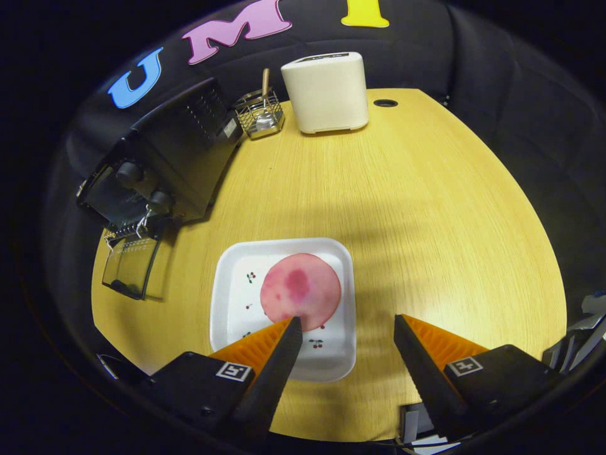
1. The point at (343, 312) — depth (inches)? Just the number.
6.8
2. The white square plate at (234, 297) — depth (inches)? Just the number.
8.5
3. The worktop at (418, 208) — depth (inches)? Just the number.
8.1
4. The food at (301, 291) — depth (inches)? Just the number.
7.5
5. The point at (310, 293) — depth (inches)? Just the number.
7.4
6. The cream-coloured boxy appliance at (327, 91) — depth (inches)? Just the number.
9.5
